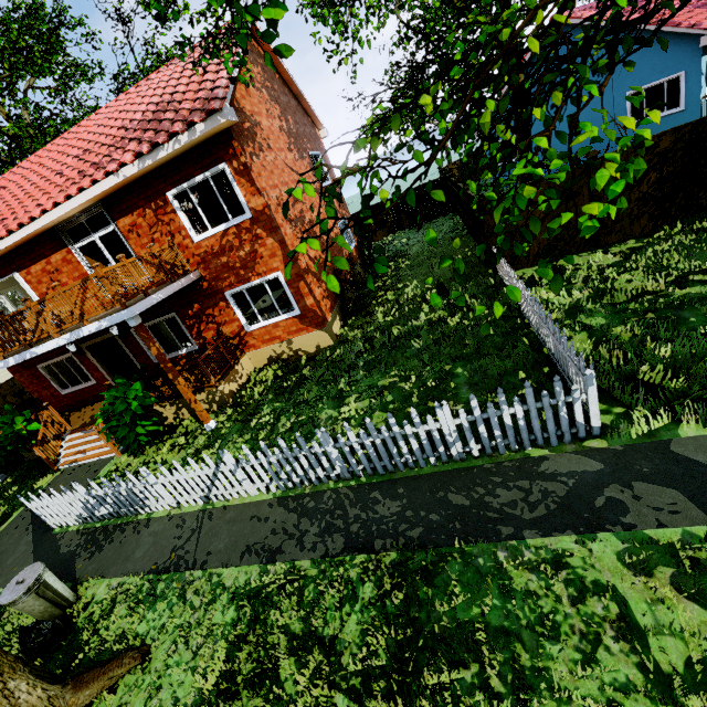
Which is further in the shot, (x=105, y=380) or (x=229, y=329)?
(x=105, y=380)

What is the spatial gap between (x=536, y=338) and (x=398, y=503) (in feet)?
15.3

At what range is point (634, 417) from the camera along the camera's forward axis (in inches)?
193

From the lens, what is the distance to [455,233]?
1753cm

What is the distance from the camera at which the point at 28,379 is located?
14086 mm

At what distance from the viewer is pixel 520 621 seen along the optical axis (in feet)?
12.1

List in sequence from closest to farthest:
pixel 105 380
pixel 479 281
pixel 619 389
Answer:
1. pixel 619 389
2. pixel 479 281
3. pixel 105 380

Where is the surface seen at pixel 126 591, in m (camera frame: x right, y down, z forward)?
(-3.92, 4.11, 6.11)

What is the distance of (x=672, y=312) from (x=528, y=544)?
18.0ft

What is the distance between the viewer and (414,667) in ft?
12.1

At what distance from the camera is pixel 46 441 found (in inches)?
452

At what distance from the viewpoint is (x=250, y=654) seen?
4402 mm

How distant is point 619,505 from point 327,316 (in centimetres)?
881

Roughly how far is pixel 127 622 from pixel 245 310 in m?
13.9

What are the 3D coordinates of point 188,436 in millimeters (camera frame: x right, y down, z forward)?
(-4672, 2359, 10000)

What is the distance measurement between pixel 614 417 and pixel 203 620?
22.1 feet

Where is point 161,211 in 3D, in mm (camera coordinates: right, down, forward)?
(-5371, -3978, 9906)

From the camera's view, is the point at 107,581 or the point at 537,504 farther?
the point at 107,581

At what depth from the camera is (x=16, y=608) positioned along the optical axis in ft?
18.8

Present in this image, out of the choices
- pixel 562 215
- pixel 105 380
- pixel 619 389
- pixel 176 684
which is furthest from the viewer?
pixel 105 380

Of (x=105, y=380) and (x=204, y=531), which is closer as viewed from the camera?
(x=204, y=531)

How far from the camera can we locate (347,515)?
5.65 m

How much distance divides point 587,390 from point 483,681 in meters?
3.53
